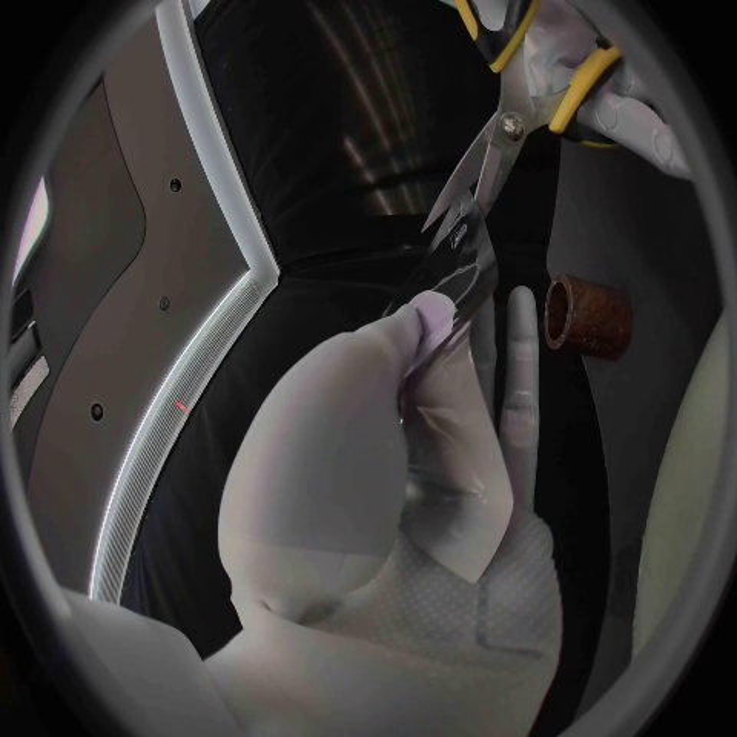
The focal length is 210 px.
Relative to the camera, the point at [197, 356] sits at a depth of ninety-five centimetres.
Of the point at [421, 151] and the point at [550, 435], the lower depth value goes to the point at [550, 435].
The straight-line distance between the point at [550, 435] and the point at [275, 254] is one hundred fifty-one centimetres.
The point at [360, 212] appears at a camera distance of ninety-one centimetres.
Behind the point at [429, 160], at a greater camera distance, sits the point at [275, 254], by fifty-one centimetres.
